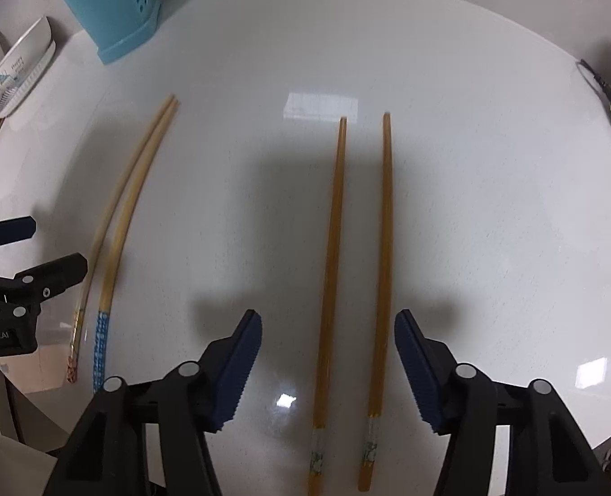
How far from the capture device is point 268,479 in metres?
0.12

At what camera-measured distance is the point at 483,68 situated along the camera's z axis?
182mm

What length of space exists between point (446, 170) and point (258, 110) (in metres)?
0.13

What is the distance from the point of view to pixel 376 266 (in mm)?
146

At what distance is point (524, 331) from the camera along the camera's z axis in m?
0.13

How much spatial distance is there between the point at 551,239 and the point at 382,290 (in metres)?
0.14

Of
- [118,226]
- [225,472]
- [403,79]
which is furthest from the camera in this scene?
[403,79]

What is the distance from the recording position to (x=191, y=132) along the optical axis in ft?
0.56

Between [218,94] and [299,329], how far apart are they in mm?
172

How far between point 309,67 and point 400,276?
16.6 centimetres

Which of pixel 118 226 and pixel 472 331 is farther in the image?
pixel 118 226

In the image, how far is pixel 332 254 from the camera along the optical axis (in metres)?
0.15

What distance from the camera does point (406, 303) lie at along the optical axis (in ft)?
0.46

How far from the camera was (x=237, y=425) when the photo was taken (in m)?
0.13

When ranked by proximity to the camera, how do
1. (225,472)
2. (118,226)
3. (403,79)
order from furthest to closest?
(403,79), (118,226), (225,472)

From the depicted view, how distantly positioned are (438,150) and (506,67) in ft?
0.57

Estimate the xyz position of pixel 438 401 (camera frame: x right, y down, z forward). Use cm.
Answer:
(3.7, 4.4, 6.3)

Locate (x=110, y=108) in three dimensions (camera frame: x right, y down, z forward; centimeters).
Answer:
(-18.3, -12.7, 18.4)

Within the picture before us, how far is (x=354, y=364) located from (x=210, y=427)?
0.290 ft

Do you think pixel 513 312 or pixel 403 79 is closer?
pixel 513 312

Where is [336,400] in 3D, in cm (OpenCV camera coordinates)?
(1.5, 8.1, 13.0)

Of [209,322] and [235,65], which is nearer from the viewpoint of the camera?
[209,322]

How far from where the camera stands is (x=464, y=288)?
0.462 ft
